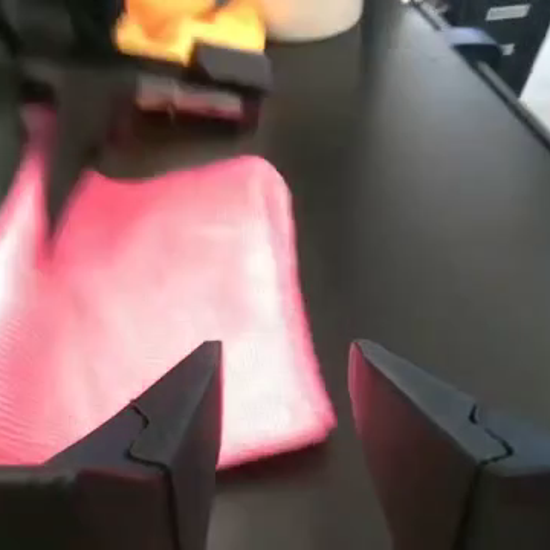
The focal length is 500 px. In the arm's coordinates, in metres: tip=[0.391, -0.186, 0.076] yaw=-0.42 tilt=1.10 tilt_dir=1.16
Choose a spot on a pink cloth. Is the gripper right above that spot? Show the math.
Pink cloth: pixel (84, 310)
Spot straight below the gripper: (278, 494)
Offset right in the picture ≈ -0.082 m
Offset up in the picture ≈ 0.079 m
Picture right, in the arm's axes = (cos(yaw), sin(yaw)) = (cos(-0.42), sin(-0.42)) = (0.913, -0.408)
Picture up, in the arm's axes = (-sin(yaw), cos(yaw)) = (0.408, 0.913)
Move = offset right × picture right + offset up × picture up = -0.082 × (0.913, -0.408) + 0.079 × (0.408, 0.913) = (-0.043, 0.106) m
Target = tip + move = (0.391, -0.186) + (-0.043, 0.106) = (0.348, -0.080) m
Length of the move = √((-0.043)² + 0.106²) = 0.114 m
Lined up (within 0.02 m)? 0.114 ≥ 0.02, so no
